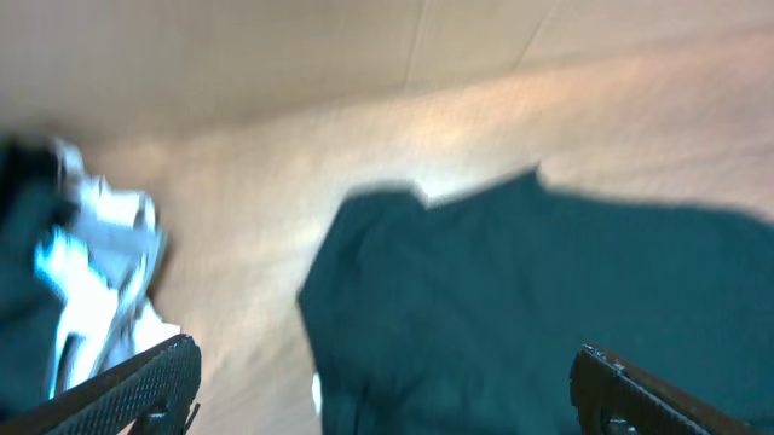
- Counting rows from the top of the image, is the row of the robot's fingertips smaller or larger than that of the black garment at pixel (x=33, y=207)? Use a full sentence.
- The row number is larger for the robot's fingertips.
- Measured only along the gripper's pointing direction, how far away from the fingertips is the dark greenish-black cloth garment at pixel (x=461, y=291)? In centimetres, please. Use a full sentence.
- To be level with the dark greenish-black cloth garment at pixel (x=461, y=291), the gripper must still advance 26 cm.
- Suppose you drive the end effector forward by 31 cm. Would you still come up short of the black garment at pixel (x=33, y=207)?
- no
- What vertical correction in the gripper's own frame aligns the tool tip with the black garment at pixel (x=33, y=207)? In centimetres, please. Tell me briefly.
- Shift 5 cm down.
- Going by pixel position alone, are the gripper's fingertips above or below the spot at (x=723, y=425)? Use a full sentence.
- In the image, the gripper's fingertips are above the spot at (x=723, y=425).
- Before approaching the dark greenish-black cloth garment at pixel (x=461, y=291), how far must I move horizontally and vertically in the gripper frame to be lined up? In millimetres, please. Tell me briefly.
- Shift 75 mm to the right and 174 mm down.
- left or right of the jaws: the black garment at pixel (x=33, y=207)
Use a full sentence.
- In this image, the black garment at pixel (x=33, y=207) sits on the gripper's left.
